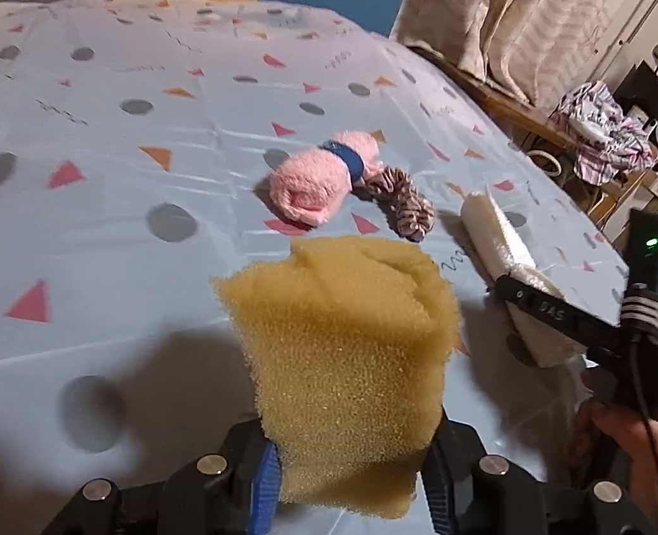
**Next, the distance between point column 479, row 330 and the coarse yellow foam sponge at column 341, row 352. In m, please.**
I'd say 0.217m.

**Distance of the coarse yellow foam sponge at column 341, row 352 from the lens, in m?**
That's 0.088m.

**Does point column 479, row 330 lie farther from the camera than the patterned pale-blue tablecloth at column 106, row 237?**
Yes

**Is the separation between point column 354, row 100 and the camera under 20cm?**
No

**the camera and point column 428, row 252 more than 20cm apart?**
Yes

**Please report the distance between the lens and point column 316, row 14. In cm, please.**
I'd say 65.5cm.

